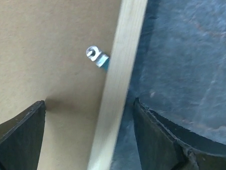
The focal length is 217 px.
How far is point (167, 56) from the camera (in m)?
0.145
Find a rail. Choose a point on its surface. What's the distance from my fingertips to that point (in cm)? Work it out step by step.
Where the fingertips would meet: at (88, 105), depth ≈ 15.0 cm
Rail: at (127, 34), depth ≈ 14.3 cm
Ahead = object depth - fingertip depth = 14.3 - 15.0 = -0.7 cm
Right of the fingertips ≈ 2.6 cm
Down from the fingertips ≈ -4.7 cm
Total distance = sqrt(ahead^2 + right^2 + down^2) = sqrt((-0.7)^2 + 2.6^2 + (-4.7)^2) = 5.4 cm
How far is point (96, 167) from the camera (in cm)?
15.8
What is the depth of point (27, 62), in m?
0.161
